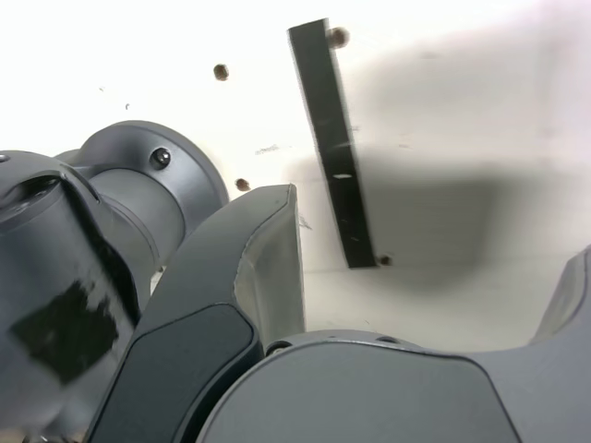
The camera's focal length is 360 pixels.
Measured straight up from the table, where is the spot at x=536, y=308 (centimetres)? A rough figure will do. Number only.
0
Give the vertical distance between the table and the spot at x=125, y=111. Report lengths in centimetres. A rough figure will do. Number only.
0
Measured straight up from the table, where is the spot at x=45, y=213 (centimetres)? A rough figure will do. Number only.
10
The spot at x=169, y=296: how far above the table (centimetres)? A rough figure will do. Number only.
14
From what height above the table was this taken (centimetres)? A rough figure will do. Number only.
19
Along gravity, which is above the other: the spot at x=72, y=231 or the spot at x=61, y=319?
spot at x=61, y=319
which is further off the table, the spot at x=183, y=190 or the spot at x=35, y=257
spot at x=35, y=257
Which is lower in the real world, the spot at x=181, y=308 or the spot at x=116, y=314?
spot at x=116, y=314
